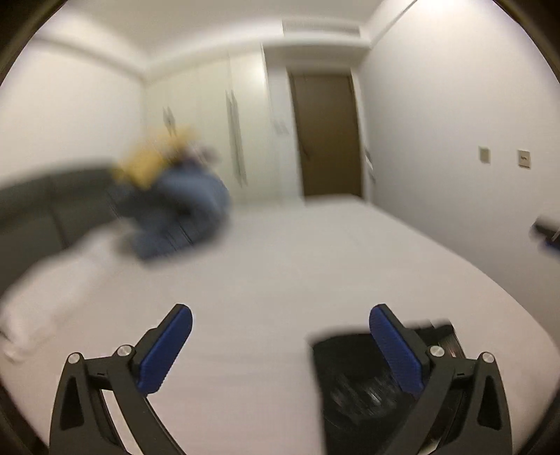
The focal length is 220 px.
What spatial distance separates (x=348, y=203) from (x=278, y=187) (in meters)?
1.399

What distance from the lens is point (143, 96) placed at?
2.256 metres

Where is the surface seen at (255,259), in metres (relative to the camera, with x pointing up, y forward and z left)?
(-0.063, 0.785, 0.089)

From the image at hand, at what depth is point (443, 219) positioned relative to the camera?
1.414m

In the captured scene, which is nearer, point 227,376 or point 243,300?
point 227,376

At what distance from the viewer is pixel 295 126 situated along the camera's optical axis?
2952 millimetres

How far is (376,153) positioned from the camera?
268.2 centimetres

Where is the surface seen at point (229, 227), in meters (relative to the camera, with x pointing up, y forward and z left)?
(0.085, 1.248, 0.301)

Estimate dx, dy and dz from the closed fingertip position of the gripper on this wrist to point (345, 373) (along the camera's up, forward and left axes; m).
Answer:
(-0.161, 0.138, -0.098)

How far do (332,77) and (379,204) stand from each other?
2.204 meters

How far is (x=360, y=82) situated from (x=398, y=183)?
194.7cm

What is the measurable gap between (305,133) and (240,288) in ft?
9.899

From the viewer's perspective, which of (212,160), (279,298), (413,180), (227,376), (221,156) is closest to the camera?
(227,376)

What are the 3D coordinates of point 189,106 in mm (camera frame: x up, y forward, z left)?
(1867, 2363, 1244)

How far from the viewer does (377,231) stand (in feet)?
2.896

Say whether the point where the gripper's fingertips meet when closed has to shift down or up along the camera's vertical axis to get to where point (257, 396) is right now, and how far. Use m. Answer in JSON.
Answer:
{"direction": "down", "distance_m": 0.211}

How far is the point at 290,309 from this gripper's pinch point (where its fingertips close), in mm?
381

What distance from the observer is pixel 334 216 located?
47.01 inches

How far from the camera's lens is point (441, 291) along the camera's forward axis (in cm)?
42.4

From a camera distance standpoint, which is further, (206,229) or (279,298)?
(206,229)

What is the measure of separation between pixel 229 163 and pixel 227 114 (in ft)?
2.255

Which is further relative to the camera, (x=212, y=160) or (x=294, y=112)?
(x=294, y=112)

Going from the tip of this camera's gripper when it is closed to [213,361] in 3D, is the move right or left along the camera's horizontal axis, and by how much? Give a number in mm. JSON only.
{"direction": "left", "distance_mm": 128}

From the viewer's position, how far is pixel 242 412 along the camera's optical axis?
25.1cm

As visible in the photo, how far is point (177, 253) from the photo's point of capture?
2.893ft

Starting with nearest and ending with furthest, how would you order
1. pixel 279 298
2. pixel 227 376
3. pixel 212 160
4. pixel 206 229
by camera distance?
pixel 227 376 → pixel 279 298 → pixel 206 229 → pixel 212 160

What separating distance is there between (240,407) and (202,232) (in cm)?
75.2
